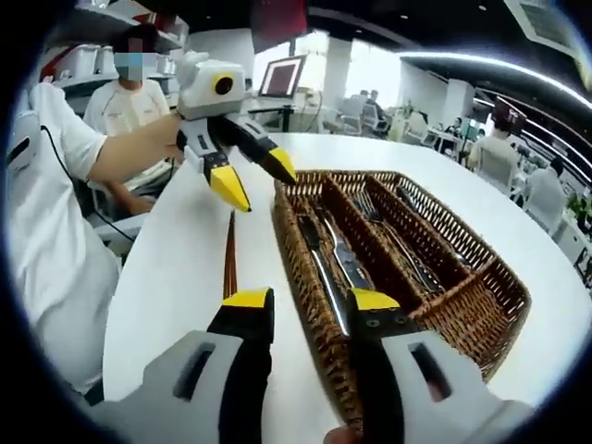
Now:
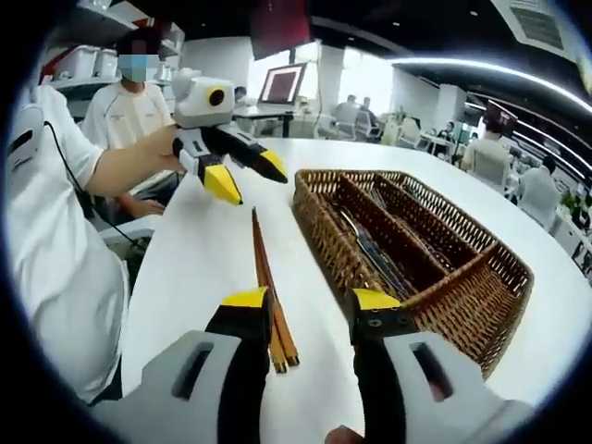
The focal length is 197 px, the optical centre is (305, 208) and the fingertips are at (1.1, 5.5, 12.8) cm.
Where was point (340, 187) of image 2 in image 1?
[326, 189]
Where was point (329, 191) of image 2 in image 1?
[315, 193]
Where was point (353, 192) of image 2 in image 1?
[338, 196]
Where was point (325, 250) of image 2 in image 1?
[294, 261]
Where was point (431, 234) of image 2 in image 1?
[421, 245]
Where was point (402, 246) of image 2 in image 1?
[381, 260]
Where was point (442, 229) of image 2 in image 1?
[433, 241]
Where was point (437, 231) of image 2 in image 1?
[428, 242]
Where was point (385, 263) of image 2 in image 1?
[360, 279]
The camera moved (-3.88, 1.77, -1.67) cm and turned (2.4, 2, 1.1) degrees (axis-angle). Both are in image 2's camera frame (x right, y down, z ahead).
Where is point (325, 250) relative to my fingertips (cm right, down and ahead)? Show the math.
Same point in image 1: (294, 261)
Lens distortion: small
Corrected for the turn = (294, 261) rotated by (-2.4, -2, -1.1) degrees = (288, 270)
Parallax in x = 288 − 325 = -37 px
Pixels from centre = 288 − 305 = -17 px
Depth = (focal length × move right − pixels from centre × move ahead) ÷ parallax = (197 × (-3.88) − (-17) × (-1.67)) ÷ (-37) = (-764.36 − 28.39) ÷ (-37) = -792.75 ÷ (-37) = 21.4 cm
Right of the camera = (x − centre x) × depth ÷ focal length = (325 − 305) × 21.4 ÷ 197 = 2.2 cm
Down from the camera = (y − centre y) × depth ÷ focal length = (250 − 208) × 21.4 ÷ 197 = 4.6 cm
From the fingertips = (right, down, depth) − fingertips = (2.2, 4.6, 21.4) − (1.1, 5.5, 12.8) = (1.1, -0.9, 8.6) cm
Between the fingers? no
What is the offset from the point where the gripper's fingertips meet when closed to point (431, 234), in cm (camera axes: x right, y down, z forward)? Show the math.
Same point in image 1: (421, 245)
Lens distortion: too large to triangulate
Depth by eye ≈ 24.5 cm
Right of the camera ≈ 18.4 cm
Down from the camera ≈ 3.8 cm
From the fingertips = (right, down, depth) − fingertips = (18.4, 3.8, 24.5) − (1.1, 5.5, 12.8) = (17.3, -1.7, 11.7) cm
Between the fingers? no
